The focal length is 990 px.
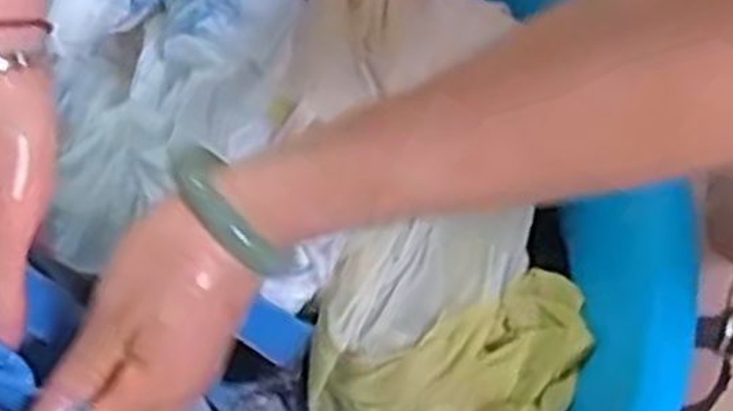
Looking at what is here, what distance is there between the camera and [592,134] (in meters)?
0.326

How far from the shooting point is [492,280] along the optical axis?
0.558 meters

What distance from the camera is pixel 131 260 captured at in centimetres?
37.5

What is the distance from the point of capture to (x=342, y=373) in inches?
21.64

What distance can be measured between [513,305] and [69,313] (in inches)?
9.90

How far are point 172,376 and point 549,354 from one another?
242 millimetres

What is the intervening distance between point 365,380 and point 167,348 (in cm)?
19.0

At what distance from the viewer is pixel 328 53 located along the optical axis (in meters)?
0.527

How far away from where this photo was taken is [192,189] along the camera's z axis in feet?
1.236

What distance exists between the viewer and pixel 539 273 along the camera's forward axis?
0.572 m

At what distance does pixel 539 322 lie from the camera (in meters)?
0.557

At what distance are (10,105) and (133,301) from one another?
0.088m

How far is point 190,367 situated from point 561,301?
250mm

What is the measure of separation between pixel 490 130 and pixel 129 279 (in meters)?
0.147

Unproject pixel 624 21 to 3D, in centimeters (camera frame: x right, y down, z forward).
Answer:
(7.8, -5.7, 32.4)

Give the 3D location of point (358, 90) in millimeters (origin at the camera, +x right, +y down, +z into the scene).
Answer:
(-5, -61, 536)

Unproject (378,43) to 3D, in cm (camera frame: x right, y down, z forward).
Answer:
(0.5, -8.8, 55.1)

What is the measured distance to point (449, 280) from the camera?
0.555 metres
